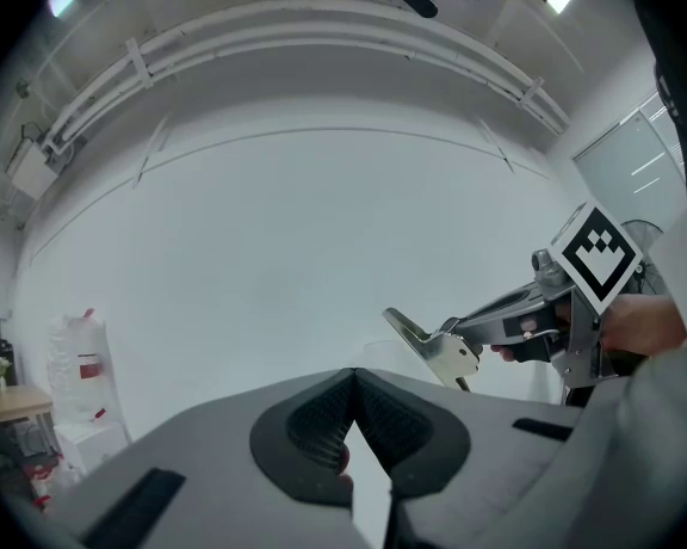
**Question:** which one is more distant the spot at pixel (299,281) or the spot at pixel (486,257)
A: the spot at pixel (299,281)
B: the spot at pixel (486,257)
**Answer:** B

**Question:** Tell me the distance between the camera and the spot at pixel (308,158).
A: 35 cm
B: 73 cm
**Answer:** B

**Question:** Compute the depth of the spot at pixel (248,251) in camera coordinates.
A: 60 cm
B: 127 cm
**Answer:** A

